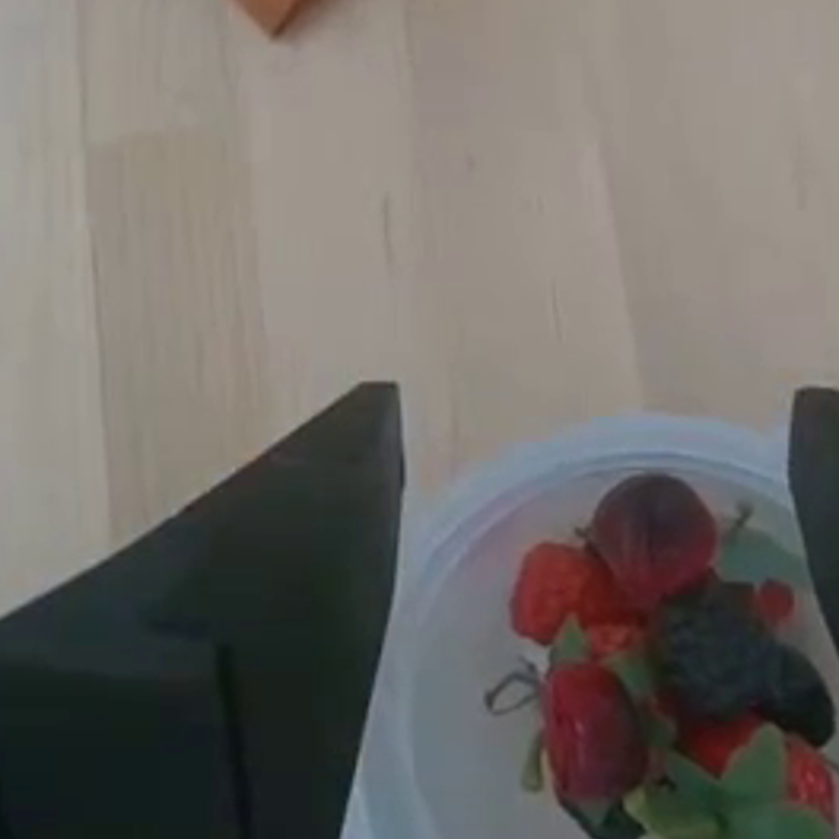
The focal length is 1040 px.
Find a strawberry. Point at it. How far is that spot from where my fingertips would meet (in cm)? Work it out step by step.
Where the fingertips would meet: pixel (616, 447), depth: about 10.9 cm
Strawberry: pixel (595, 751), depth: about 18.7 cm
Forward = object depth - fingertip depth = 18.7 - 10.9 = 7.8 cm
Right of the fingertips: about 0.4 cm
Down from the fingertips: about 6.9 cm
Total distance = sqrt(forward^2 + right^2 + down^2) = sqrt(7.8^2 + 0.4^2 + 6.9^2) = 10.4 cm
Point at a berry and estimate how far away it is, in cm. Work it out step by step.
Location: (653, 519)
Edges: (608, 563), (703, 505)
Size in pixels = sqrt((703 - 608)^2 + (563 - 505)^2) = 111 px
True size: about 2.2 cm
Distance = focal length * true size / size in pixels = 1040 * 2.2 / 111 = 20.6 cm
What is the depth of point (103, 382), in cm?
27.1
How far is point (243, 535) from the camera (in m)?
0.069
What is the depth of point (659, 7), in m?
0.272
